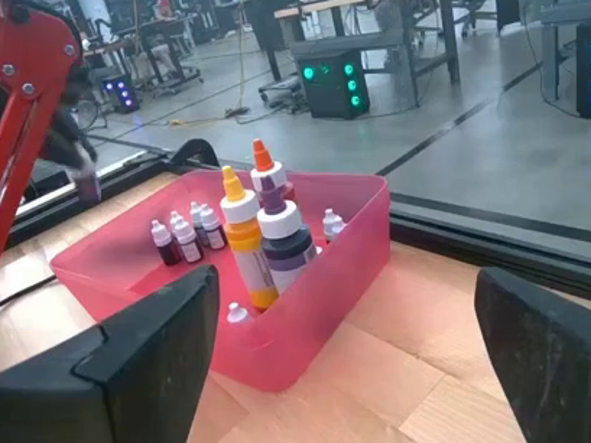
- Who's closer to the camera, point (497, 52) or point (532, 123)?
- point (532, 123)
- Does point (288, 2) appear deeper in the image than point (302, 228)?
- yes
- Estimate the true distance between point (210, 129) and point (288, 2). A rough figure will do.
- 3 feet
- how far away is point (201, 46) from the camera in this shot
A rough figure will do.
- 13 feet
